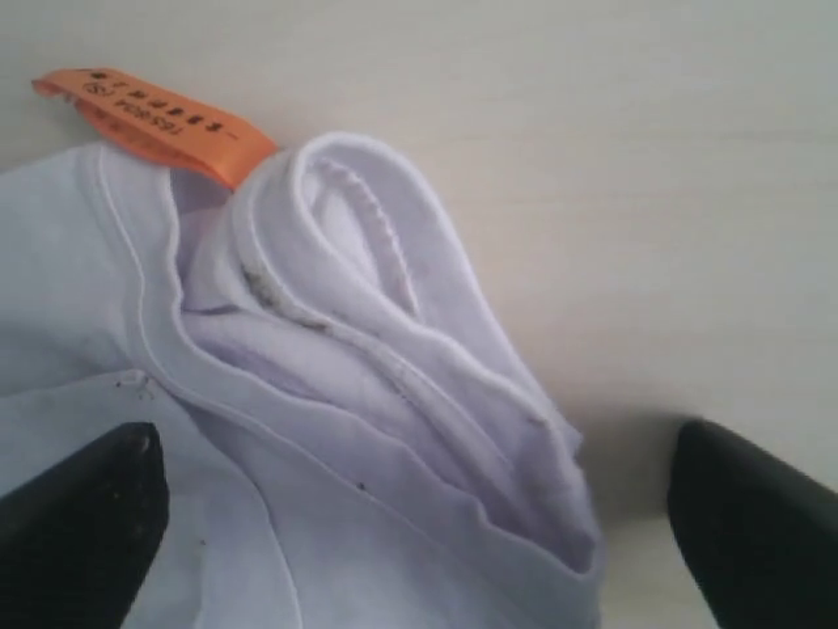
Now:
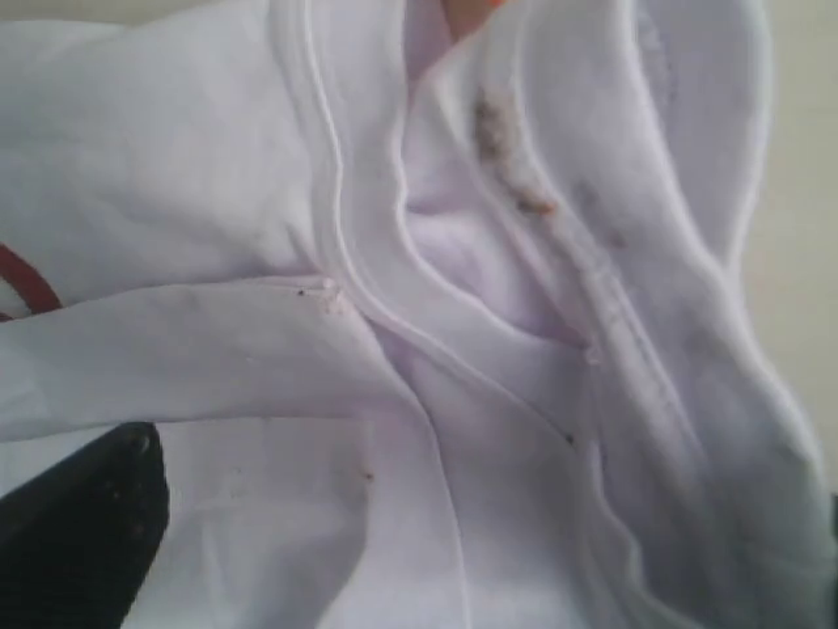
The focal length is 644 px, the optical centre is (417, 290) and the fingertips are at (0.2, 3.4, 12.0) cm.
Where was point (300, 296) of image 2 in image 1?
[118, 387]
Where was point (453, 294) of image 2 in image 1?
[229, 370]
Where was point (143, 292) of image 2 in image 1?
[9, 400]
